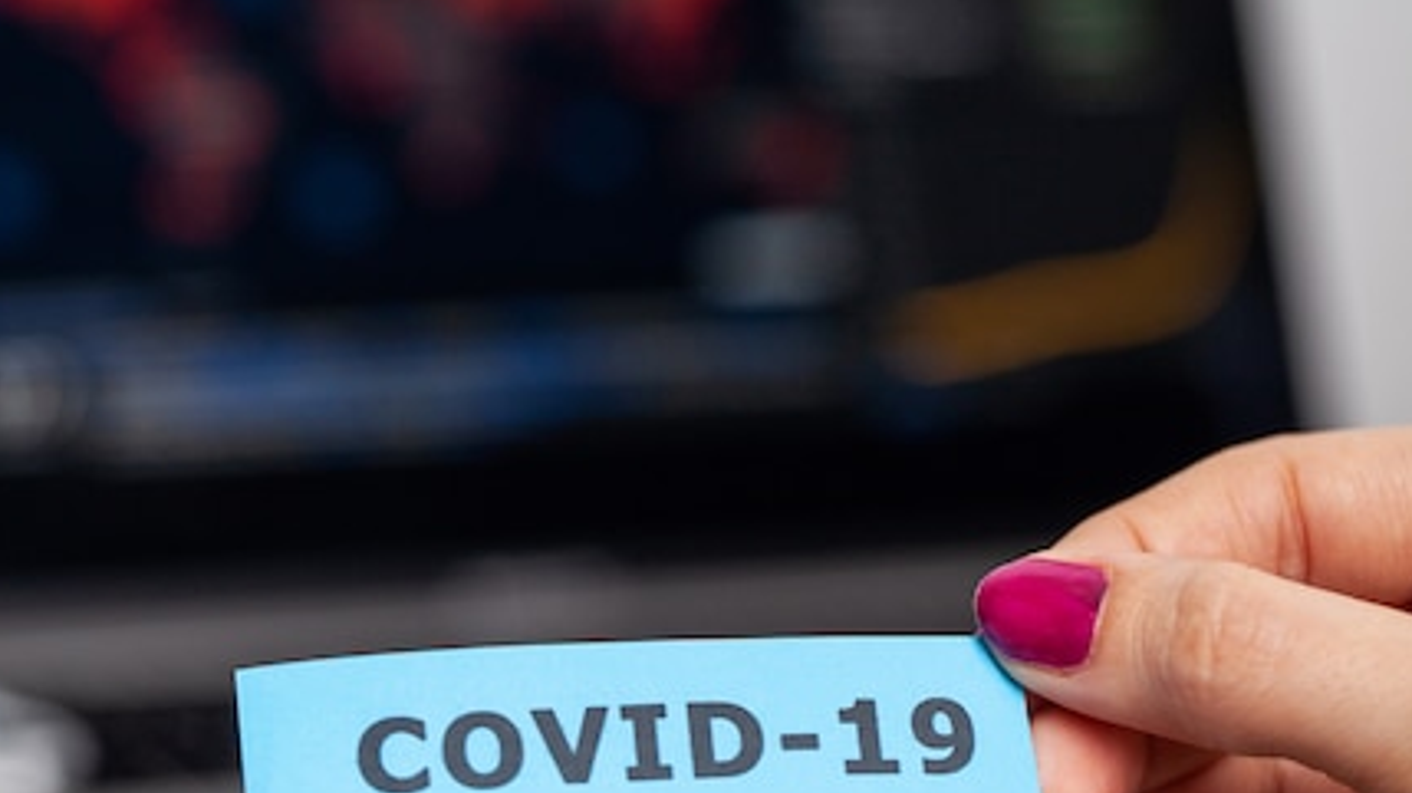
i need the depth for the blue paper note located at x=633, y=741
Use centimetres. Roughly is fine. Just the number.
37

Could you estimate how far the point at x=659, y=669 is from the camera? Use centimetres. Roughly is fine. Just the number.
37

does the camera sit more than 20cm from the point at x=1397, y=472
Yep

How far does the camera sit from the point at x=1219, y=511? Use centimetres. Roughly is fine. Just the number.
41

What's the camera's distance to the point at x=1288, y=718? Use centimetres. Roughly is fine. Just the number.
37

In the actual world, the blue paper note located at x=633, y=741 is how far from the point at x=1219, y=511? Use centimetres. Roughly is fine. Just the number.
8

